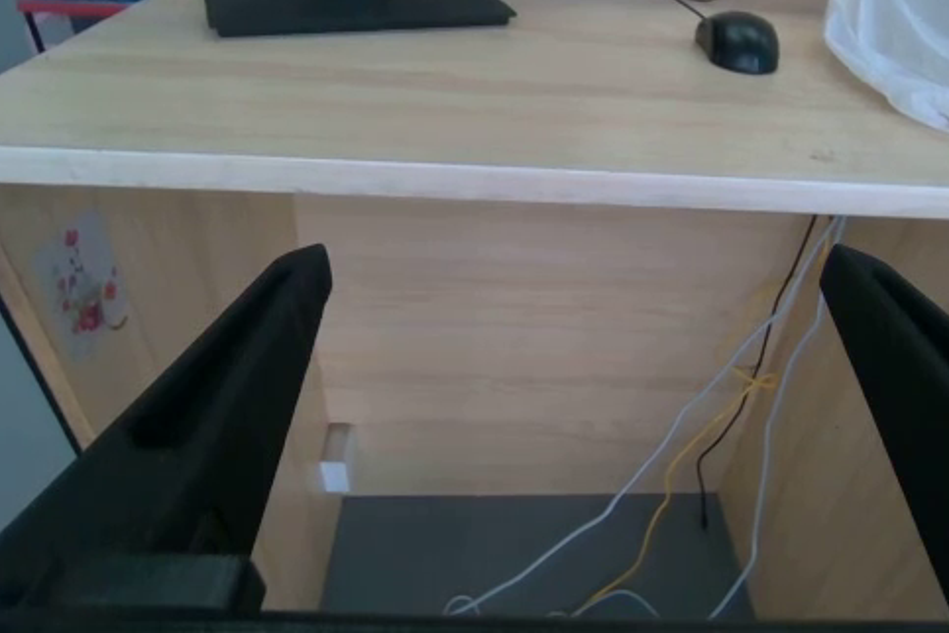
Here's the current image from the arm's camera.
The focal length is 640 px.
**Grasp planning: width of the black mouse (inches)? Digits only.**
2.3

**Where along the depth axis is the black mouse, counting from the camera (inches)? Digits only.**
18.2

